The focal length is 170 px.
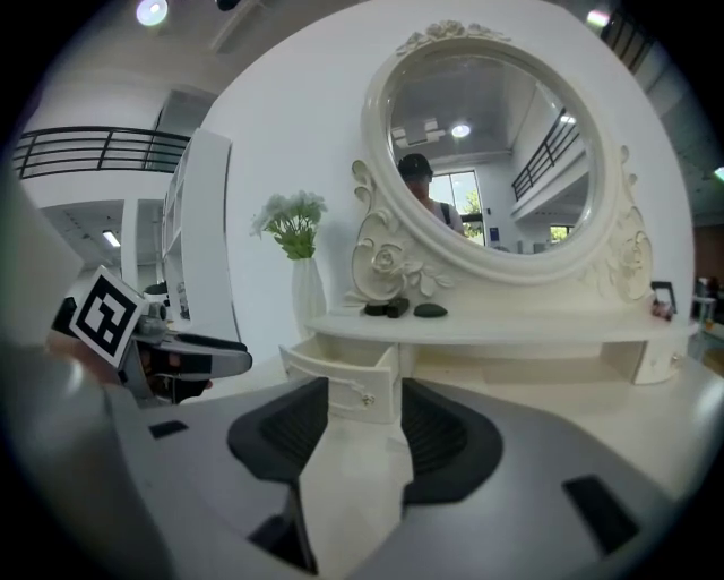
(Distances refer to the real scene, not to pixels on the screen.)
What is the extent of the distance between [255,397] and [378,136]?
0.438 metres

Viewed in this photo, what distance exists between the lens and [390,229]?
1.038ft

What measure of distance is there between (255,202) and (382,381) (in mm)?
802

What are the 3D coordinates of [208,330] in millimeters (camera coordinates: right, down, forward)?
(-818, 205, 713)

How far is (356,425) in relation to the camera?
6.59 inches

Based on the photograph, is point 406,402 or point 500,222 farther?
point 500,222

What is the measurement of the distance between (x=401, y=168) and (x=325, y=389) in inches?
14.51

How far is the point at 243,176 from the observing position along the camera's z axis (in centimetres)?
64.3

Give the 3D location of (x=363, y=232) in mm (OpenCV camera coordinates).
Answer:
(1, -122, 343)

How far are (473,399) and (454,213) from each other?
1.004 ft

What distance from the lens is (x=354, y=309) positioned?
0.307 m

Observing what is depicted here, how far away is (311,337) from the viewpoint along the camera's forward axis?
0.934 ft

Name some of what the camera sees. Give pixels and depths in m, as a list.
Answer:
- drawer (339, 380): 0.170 m

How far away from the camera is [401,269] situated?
0.307 metres

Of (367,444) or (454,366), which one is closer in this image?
(367,444)

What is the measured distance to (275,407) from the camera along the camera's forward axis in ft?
0.204

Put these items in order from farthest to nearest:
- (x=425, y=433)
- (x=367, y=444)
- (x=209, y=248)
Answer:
(x=209, y=248), (x=367, y=444), (x=425, y=433)

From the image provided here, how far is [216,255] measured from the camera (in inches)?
29.73
